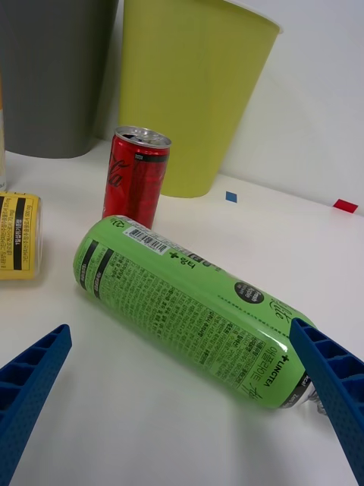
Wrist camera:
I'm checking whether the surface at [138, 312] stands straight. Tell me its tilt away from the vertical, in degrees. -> 2
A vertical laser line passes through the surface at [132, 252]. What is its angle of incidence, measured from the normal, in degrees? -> 31
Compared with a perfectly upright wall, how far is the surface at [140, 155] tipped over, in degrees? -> 5
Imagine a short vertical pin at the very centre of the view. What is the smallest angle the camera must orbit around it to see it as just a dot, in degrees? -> 58
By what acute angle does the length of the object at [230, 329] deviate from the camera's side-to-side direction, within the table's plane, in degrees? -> 29
